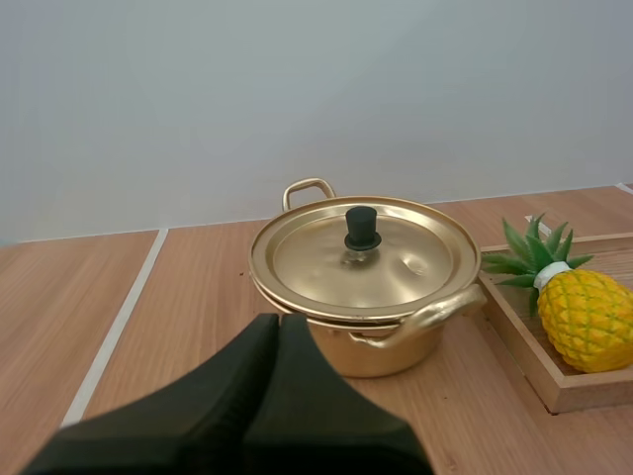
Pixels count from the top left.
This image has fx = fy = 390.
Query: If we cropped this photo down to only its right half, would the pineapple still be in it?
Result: yes
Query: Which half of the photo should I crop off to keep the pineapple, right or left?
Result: left
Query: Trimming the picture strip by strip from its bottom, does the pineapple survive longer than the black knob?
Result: no
